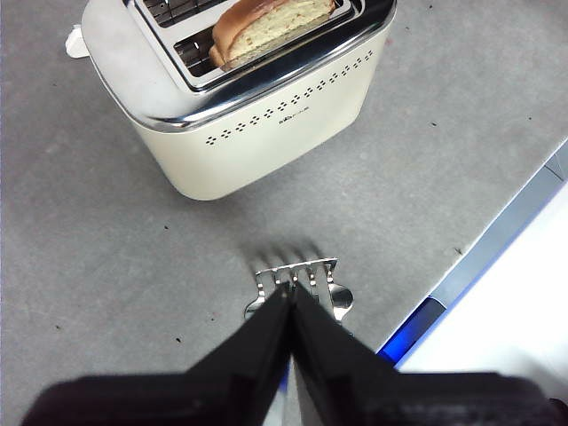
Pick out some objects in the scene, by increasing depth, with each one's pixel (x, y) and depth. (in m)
bread slice: [248, 28], 0.296 m
cream toaster: [213, 131], 0.315 m

